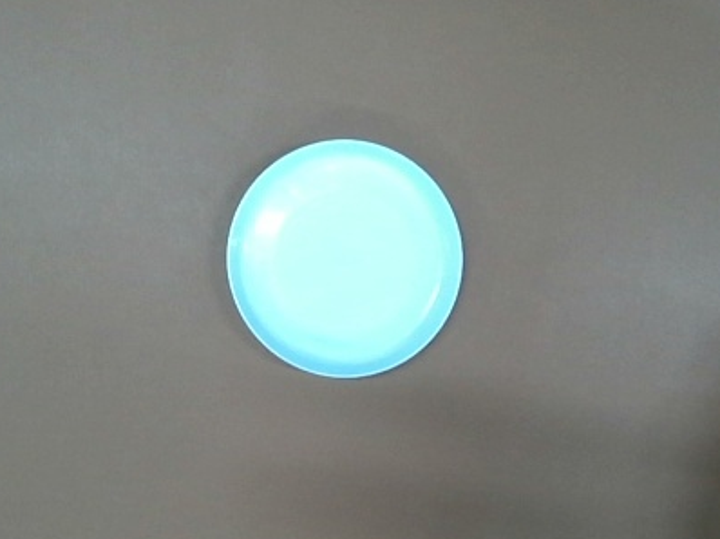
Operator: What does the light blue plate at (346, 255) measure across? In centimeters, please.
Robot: 18.8
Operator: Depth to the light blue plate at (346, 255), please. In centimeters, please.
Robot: 56.1
